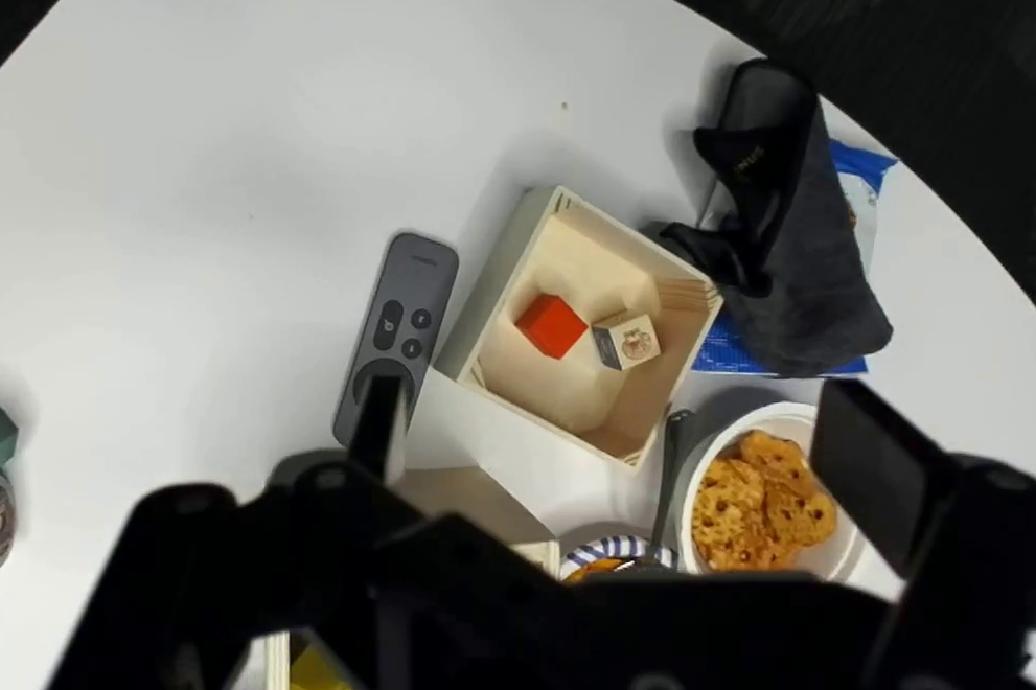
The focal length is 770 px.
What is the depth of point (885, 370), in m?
0.591
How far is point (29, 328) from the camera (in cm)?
44.1
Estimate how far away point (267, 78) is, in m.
0.464
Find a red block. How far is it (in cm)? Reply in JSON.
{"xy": [551, 325], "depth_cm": 48.3}
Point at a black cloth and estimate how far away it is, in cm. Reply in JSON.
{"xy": [783, 265], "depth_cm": 49.1}
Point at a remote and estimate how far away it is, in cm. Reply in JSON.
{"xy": [401, 322], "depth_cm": 48.6}
